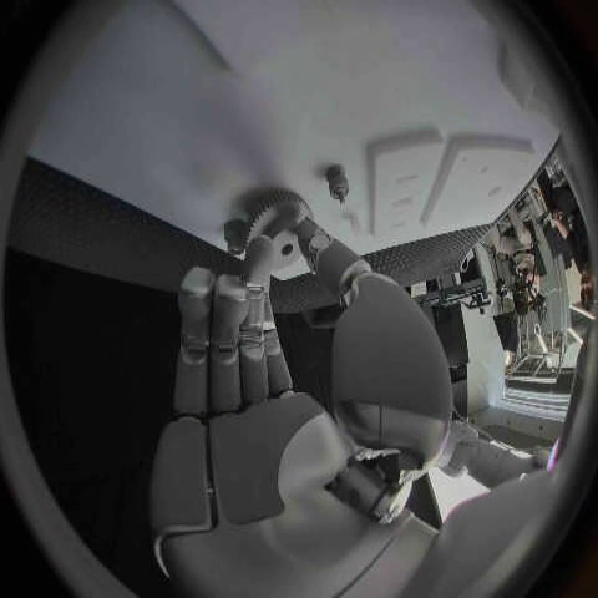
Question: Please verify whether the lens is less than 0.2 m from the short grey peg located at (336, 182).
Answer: Yes.

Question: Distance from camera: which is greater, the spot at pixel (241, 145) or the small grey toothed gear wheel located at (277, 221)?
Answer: The small grey toothed gear wheel located at (277, 221).

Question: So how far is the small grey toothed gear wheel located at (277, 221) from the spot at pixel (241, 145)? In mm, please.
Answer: ~53 mm.

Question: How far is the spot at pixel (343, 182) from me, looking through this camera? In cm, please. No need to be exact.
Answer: ~10 cm.

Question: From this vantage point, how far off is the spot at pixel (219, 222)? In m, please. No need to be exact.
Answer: ~0.13 m.

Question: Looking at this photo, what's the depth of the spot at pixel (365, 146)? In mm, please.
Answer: ~82 mm.

